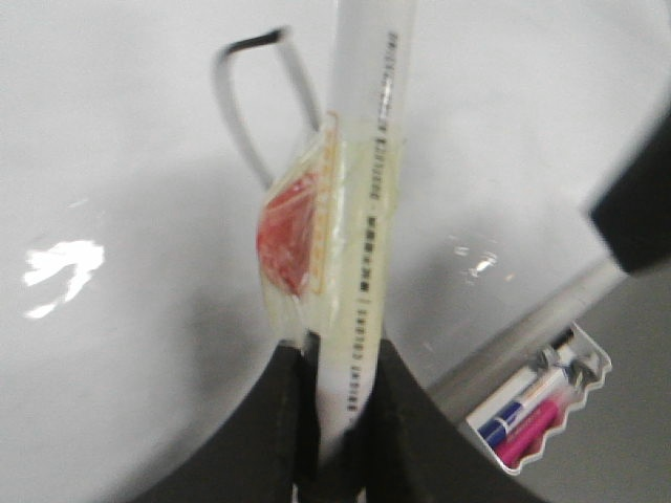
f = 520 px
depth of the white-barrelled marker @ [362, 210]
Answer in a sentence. Measured from the camera, the white-barrelled marker @ [362, 210] is 9.7 cm away.
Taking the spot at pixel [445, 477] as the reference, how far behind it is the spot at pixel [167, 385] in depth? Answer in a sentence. The spot at pixel [167, 385] is farther from the camera than the spot at pixel [445, 477] by 7.7 cm.
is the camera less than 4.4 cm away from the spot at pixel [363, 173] No.
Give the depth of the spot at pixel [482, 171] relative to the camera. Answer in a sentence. From the lens, the spot at pixel [482, 171] is about 24.9 cm away.
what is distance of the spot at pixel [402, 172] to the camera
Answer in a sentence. The spot at pixel [402, 172] is at a depth of 21.0 cm.
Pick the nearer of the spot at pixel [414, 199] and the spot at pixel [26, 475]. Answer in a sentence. Looking at the spot at pixel [414, 199] and the spot at pixel [26, 475], the camera sits closer to the spot at pixel [26, 475].
